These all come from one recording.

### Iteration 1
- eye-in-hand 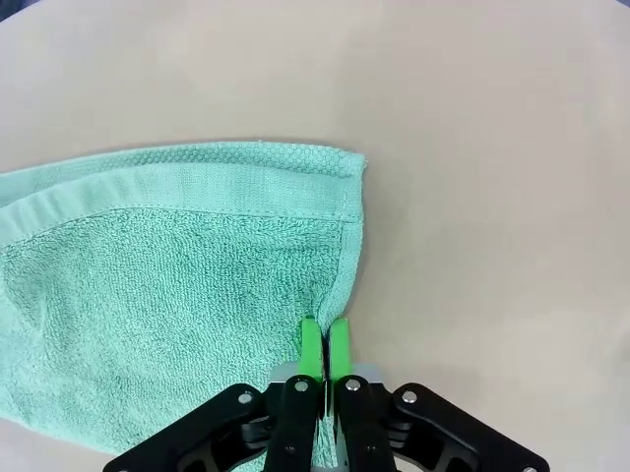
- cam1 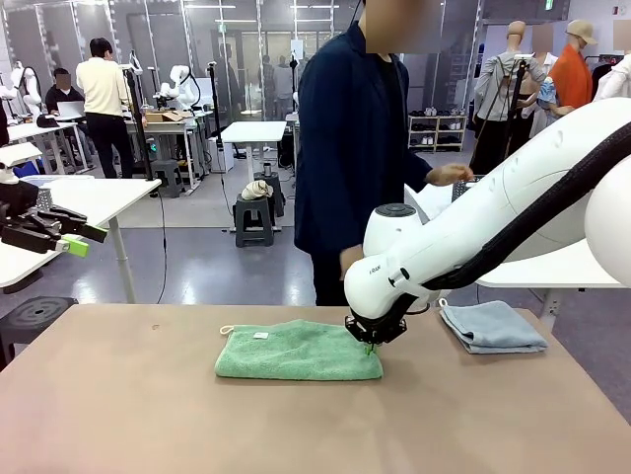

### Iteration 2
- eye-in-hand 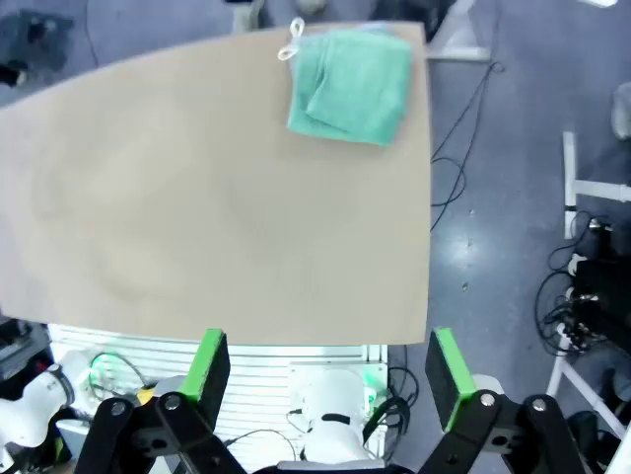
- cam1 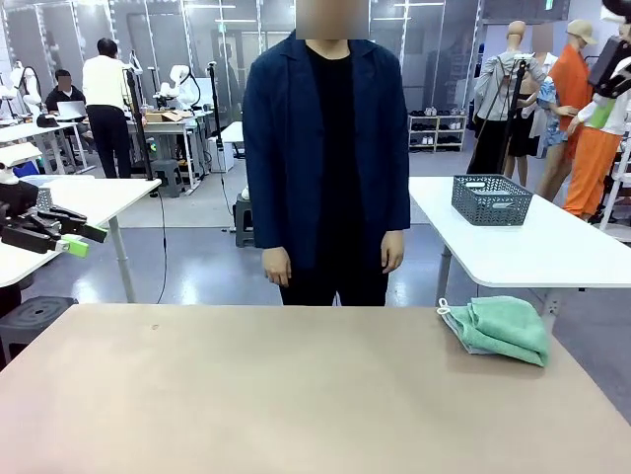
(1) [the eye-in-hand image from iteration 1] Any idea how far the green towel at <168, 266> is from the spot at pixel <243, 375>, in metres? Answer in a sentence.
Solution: The 3D distance between the green towel at <168, 266> and the spot at pixel <243, 375> comes to 0.056 m.
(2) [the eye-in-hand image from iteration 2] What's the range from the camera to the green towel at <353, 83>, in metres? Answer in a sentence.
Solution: The distance between the lens and the green towel at <353, 83> is 0.549 m.
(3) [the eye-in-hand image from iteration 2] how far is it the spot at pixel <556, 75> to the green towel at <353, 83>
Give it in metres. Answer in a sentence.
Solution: The Euclidean distance from the spot at pixel <556, 75> to the green towel at <353, 83> measures 1.397 m.
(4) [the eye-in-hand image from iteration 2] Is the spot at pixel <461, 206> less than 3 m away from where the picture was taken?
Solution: yes
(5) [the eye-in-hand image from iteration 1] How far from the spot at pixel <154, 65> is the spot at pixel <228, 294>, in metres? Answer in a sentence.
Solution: As the crow flies, the spot at pixel <228, 294> to the spot at pixel <154, 65> is 0.106 m.
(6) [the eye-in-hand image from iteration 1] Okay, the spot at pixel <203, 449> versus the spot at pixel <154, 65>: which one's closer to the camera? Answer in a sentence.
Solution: Of the spot at pixel <203, 449> and the spot at pixel <154, 65>, nearest the camera position is the spot at pixel <203, 449>.
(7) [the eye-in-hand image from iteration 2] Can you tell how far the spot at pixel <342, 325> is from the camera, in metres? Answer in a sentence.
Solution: The range from the camera to the spot at pixel <342, 325> is 0.663 m.
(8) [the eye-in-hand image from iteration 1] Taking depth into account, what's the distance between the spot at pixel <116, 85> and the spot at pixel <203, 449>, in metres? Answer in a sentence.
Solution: A string stretched from the spot at pixel <116, 85> to the spot at pixel <203, 449> would measure 0.152 m.
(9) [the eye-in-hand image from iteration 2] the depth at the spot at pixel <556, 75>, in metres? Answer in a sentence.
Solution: Along the camera's viewing axis, the spot at pixel <556, 75> is 1.279 m out.
